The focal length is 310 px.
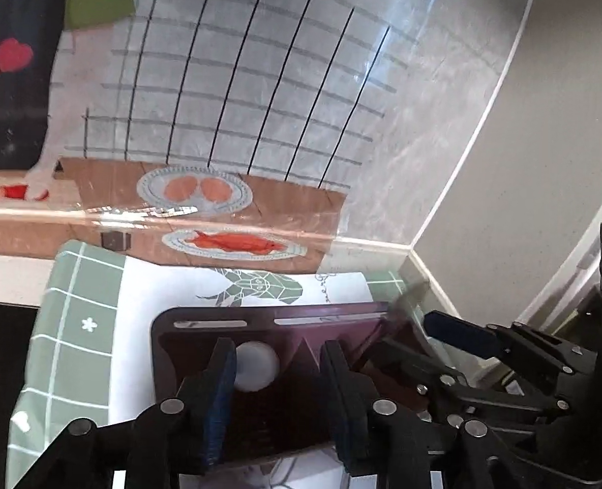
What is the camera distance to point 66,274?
23.3 cm

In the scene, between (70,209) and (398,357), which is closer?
(398,357)

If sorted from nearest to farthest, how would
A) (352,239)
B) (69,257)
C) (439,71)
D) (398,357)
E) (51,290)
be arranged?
(398,357) → (51,290) → (69,257) → (439,71) → (352,239)

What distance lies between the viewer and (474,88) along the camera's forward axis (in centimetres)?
30.7

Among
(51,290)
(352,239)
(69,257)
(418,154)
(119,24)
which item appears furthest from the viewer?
(352,239)

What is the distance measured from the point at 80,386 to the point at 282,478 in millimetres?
174

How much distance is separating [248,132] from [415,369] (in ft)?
0.786

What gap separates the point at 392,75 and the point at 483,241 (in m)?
0.222

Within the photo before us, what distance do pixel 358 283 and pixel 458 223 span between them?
0.160m

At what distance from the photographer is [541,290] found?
26.2 cm

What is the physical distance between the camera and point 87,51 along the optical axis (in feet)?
0.573

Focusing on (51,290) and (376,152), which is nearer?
(51,290)

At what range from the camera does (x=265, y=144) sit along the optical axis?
290mm

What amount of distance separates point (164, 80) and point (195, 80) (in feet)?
0.087

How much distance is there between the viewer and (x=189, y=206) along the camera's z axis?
304 millimetres

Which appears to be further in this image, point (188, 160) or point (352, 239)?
point (352, 239)

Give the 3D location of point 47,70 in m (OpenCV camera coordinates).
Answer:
(-0.207, -0.154, 0.167)

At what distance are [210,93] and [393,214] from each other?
0.273m

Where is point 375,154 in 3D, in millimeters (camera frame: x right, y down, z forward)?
(84, -101, 334)

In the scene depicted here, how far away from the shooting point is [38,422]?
0.444ft

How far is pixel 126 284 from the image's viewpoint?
27.4 cm

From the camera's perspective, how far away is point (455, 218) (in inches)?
15.21

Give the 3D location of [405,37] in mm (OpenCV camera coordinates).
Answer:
(108, -207, 251)
